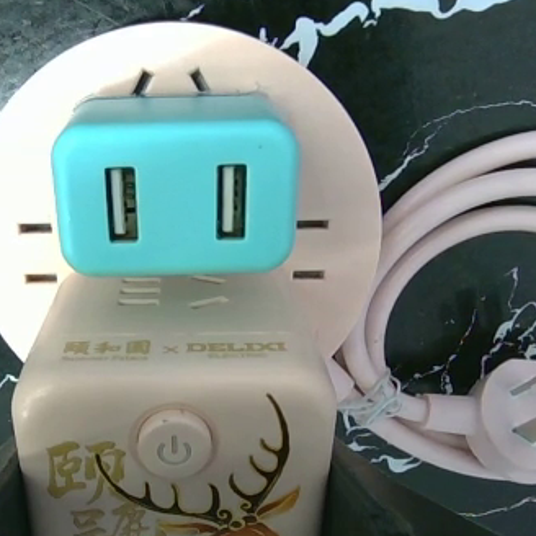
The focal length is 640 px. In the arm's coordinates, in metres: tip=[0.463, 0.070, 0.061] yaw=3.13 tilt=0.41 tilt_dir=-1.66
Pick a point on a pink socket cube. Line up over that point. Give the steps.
Pink socket cube: pixel (175, 499)
Going straight down, the gripper lands at: (176, 441)
Gap right in the picture ≈ -0.001 m
Gap up in the picture ≈ 0.011 m (measured in the arm's xy plane; from this camera angle, the point appears below the landing spot)
Picture right, in the arm's axes = (cos(yaw), sin(yaw)) = (cos(3.13), sin(3.13)) = (-1.000, 0.012)
Picture up, in the arm's axes = (-sin(yaw), cos(yaw)) = (-0.012, -1.000)
Move = gap right · picture right + gap up · picture up = -0.001 · (-1.000, 0.012) + 0.011 · (-0.012, -1.000) = (0.001, -0.011) m
New position = tip + move = (0.463, 0.070) + (0.001, -0.011) = (0.464, 0.059) m
Length of the move = √(0.001² + (-0.011)²) = 0.011 m
Lined up before the move (within 0.02 m)? 0.011 < 0.02, so yes
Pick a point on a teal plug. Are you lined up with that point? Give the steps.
Teal plug: pixel (172, 188)
Going straight down, the gripper lands at: (176, 441)
Gap right in the picture ≈ -0.001 m
Gap up in the picture ≈ 0.062 m
Picture right, in the arm's axes = (cos(yaw), sin(yaw)) = (cos(3.13), sin(3.13)) = (-1.000, 0.012)
Picture up, in the arm's axes = (-sin(yaw), cos(yaw)) = (-0.012, -1.000)
Move = gap right · picture right + gap up · picture up = -0.001 · (-1.000, 0.012) + 0.062 · (-0.012, -1.000) = (0.000, -0.062) m
New position = tip + move = (0.463, 0.070) + (0.000, -0.062) = (0.463, 0.008) m
Length of the move = √(0.000² + (-0.062)²) = 0.062 m
Lined up (within 0.02 m)? 0.062 ≥ 0.02, so no
